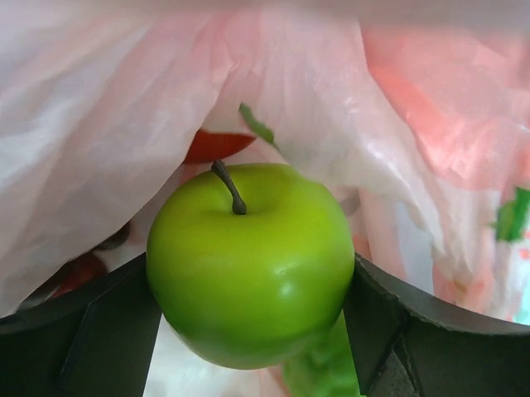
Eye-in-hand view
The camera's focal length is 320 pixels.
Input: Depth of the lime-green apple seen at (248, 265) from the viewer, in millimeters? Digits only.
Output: 94
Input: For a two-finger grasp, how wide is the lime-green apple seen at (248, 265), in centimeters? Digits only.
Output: 6.9
